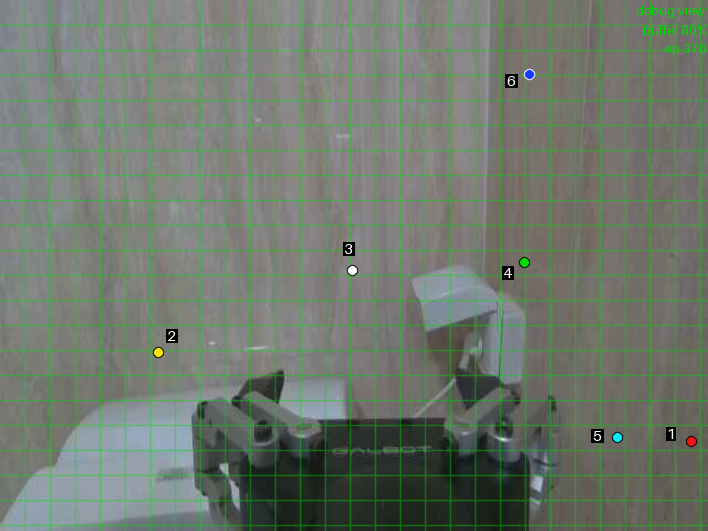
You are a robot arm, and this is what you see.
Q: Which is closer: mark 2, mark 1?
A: mark 1
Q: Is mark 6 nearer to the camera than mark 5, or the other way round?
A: mark 5
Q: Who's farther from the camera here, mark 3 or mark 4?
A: mark 3
